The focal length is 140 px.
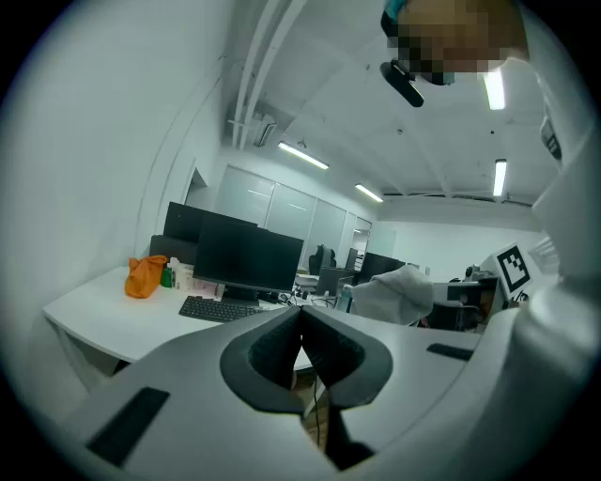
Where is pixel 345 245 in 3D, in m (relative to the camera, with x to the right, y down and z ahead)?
(1.464, 0.243, 4.420)

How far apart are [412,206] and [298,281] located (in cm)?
496.5

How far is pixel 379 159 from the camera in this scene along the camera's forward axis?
124.27 inches

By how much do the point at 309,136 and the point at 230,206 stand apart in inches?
98.52

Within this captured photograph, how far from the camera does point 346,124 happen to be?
238.4 cm

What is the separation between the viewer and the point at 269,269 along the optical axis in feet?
2.456

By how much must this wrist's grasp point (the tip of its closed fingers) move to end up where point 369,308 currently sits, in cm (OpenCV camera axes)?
(10.5, 6.0, 9.1)

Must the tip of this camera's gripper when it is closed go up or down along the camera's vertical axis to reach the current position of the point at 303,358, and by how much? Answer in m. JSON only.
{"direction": "down", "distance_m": 0.430}

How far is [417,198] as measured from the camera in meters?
3.927

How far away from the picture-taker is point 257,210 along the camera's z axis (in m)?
3.213

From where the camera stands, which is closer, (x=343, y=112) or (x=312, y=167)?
(x=343, y=112)

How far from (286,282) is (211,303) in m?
0.409

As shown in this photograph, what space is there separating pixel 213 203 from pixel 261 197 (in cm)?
107.9

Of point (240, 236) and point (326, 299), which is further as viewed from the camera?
point (326, 299)

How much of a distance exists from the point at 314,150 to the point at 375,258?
3382 millimetres

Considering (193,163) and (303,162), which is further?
(303,162)

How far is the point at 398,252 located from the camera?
415.9cm

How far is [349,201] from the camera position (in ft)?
14.351

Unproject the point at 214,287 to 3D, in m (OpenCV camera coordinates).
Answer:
(-0.475, 0.275, 0.707)

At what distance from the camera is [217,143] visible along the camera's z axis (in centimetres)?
223.0

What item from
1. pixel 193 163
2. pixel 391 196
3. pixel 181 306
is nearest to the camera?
pixel 181 306

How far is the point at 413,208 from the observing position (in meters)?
4.009

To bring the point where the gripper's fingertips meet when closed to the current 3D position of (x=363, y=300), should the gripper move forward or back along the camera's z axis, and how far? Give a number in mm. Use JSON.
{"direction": "forward", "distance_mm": 106}

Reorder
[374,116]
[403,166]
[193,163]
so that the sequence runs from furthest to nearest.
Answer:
[403,166] → [374,116] → [193,163]

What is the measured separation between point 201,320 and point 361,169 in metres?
4.789

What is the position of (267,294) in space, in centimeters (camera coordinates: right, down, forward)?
(-20.9, 36.7, 87.4)

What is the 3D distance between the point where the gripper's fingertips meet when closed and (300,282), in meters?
1.294
